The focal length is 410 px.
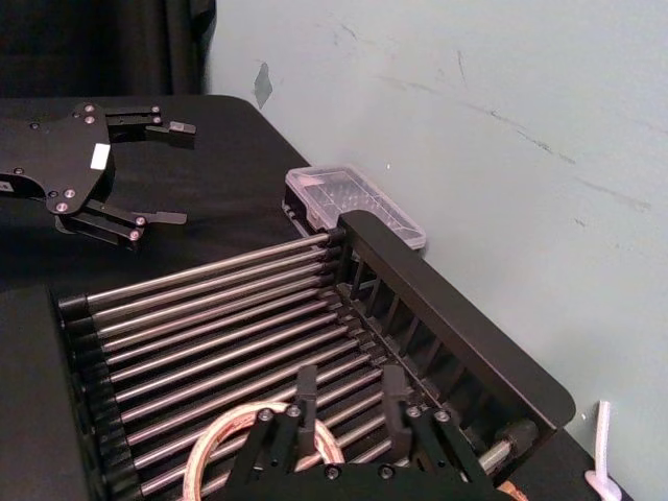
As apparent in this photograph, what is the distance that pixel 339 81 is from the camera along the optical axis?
1.657 feet

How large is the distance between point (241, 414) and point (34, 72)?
75.5 cm

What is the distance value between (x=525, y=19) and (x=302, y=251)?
23.8 cm

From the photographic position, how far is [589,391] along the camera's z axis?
0.31 meters

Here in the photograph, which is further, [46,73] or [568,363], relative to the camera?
[46,73]

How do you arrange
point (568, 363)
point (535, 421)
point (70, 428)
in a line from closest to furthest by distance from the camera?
point (70, 428) < point (535, 421) < point (568, 363)

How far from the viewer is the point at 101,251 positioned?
0.39 metres

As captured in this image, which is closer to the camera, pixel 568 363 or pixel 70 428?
pixel 70 428

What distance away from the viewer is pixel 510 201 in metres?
0.34

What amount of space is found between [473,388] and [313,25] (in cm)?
47.8

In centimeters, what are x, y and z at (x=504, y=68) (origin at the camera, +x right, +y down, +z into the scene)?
(13.0, -14.6, 31.5)

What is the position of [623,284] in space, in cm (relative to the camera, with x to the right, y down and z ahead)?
(19.3, 1.9, 27.3)

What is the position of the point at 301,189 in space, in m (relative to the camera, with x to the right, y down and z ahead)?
(-0.039, -0.073, 0.449)

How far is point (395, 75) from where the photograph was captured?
420 millimetres

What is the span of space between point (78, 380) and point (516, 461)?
263mm

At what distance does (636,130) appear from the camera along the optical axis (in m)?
0.25

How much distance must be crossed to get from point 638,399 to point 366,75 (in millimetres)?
391

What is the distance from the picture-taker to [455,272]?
40.5cm

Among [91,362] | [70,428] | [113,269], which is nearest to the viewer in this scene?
[70,428]

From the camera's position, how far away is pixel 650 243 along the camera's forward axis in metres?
0.26

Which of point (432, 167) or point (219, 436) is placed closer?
point (219, 436)

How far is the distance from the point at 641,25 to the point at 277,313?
320 mm

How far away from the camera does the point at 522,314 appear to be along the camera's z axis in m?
0.35
